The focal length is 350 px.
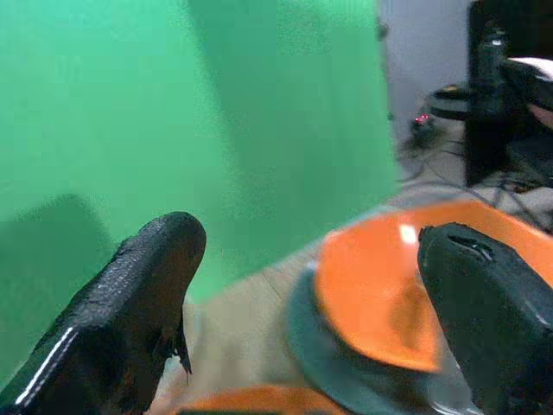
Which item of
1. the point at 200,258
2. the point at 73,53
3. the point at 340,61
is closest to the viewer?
the point at 200,258

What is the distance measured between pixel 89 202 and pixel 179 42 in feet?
0.534

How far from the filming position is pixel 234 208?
1.267 ft

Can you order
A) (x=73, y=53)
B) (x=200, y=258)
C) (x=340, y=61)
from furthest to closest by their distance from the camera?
(x=340, y=61), (x=73, y=53), (x=200, y=258)

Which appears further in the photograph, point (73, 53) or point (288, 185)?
point (288, 185)

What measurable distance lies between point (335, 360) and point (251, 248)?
0.179 metres

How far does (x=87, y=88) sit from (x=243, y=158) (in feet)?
0.505

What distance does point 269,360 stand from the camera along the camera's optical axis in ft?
0.979

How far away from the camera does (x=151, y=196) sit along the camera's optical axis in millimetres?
340

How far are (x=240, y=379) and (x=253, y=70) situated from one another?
0.283m

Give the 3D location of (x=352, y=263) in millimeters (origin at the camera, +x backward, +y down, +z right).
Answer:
(-325, 50, 67)

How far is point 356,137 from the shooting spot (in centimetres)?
43.7

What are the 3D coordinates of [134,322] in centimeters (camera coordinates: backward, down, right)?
(-6.3, 2.0, -2.6)

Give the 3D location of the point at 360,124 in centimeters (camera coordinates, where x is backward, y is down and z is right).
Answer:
(-43.4, -10.3, 10.0)

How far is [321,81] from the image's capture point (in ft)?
1.277

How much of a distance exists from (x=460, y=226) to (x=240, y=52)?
30.4 cm

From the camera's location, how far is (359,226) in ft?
1.131

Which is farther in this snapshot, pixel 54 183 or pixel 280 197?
pixel 280 197

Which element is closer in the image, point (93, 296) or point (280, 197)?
point (93, 296)

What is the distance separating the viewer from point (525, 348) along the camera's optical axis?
60mm

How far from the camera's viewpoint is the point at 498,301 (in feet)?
0.219

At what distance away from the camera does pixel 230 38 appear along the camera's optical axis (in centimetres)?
32.8

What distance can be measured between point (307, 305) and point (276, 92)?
21.6 cm
